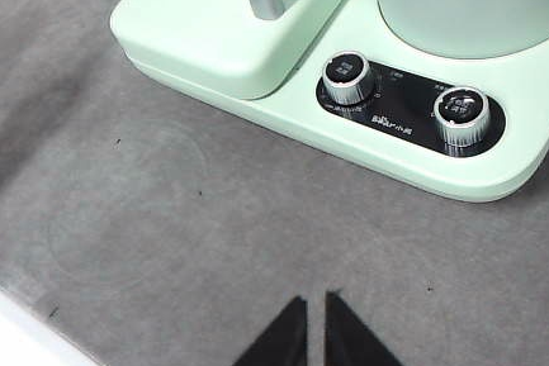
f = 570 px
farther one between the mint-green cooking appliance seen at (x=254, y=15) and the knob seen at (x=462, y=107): The mint-green cooking appliance
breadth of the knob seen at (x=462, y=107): 3 centimetres
